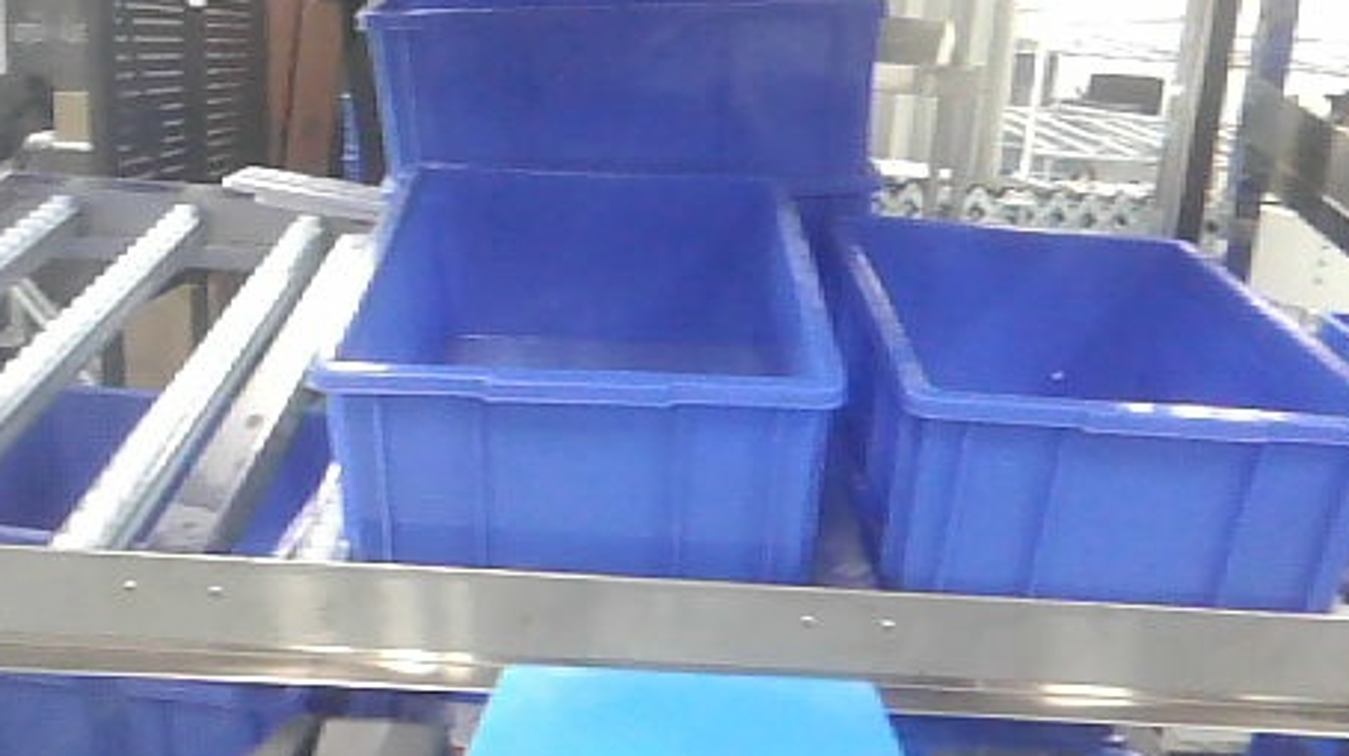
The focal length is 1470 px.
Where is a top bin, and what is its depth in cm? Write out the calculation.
Pixel: (671, 66)
Endpoints: (378, 80), (870, 80)
Size in pixels = 870 - 378 = 492 px
Real size ≈ 46.2 cm
Depth = focal length × real size / size in pixels = 1470 × 46.2 / 492 = 138.0 cm
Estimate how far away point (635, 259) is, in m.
1.45
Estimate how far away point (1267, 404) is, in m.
1.04
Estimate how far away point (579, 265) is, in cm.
145.4
